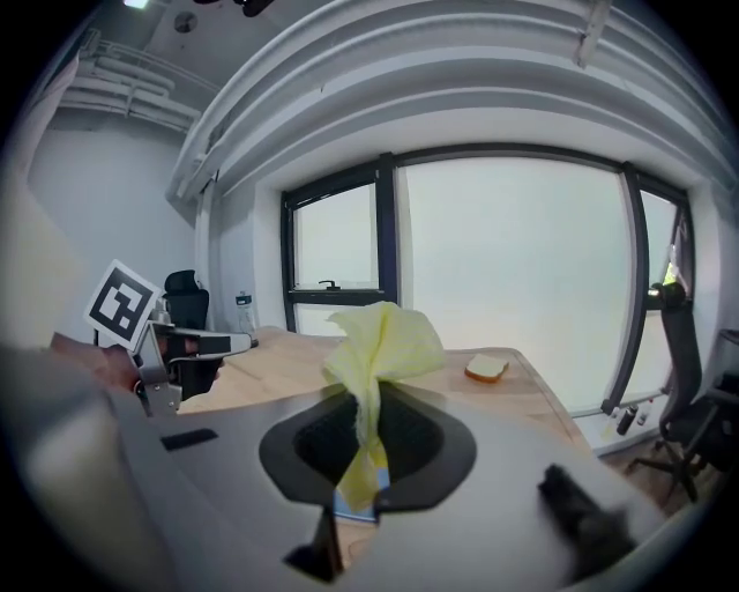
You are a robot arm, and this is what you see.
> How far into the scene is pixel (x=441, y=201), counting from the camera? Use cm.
In camera coordinates, pixel (x=441, y=201) has a depth of 91.1 cm.
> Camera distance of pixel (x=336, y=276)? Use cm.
From the lens, pixel (x=336, y=276) is about 126.4 cm away.
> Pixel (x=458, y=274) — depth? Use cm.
Seen from the camera, pixel (x=458, y=274) lies at a depth of 92.2 cm.
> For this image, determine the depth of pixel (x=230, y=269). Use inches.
Looking through the camera, pixel (x=230, y=269) is about 51.5 in away.
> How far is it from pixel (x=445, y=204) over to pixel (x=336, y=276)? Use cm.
The straight-line distance between pixel (x=445, y=204) and pixel (x=336, y=276) is 87.2 cm.
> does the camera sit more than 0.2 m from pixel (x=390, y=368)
no
